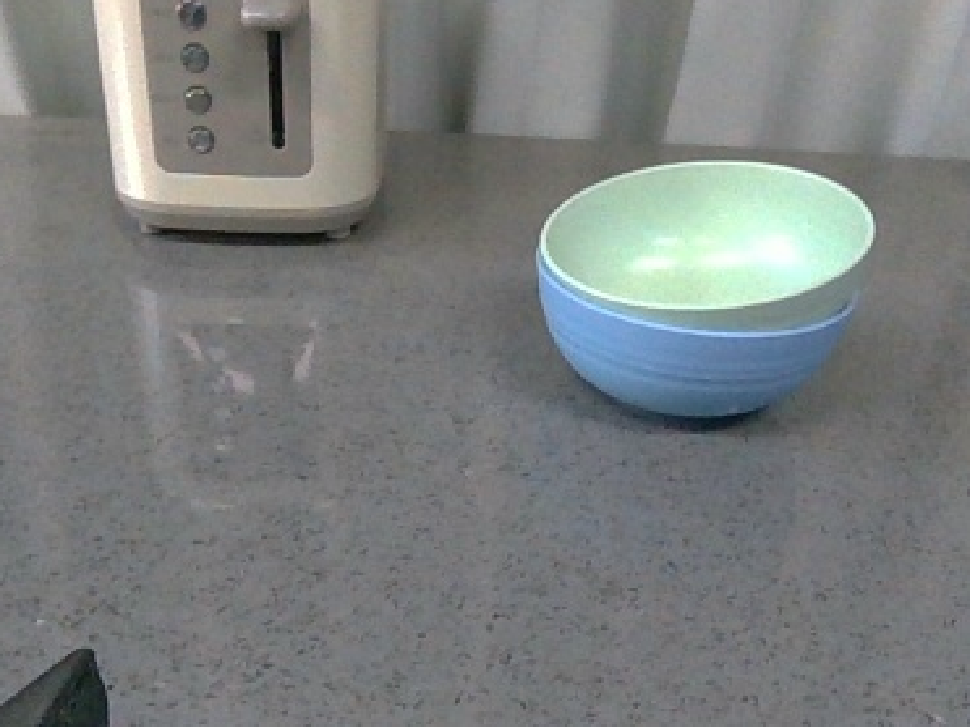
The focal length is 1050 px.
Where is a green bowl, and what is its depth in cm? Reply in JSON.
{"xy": [715, 244], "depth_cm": 48.6}
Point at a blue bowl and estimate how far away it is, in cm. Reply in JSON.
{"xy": [670, 370], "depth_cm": 40.6}
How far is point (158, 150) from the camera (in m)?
0.55
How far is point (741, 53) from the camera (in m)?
0.77
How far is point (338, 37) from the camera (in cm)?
53.0
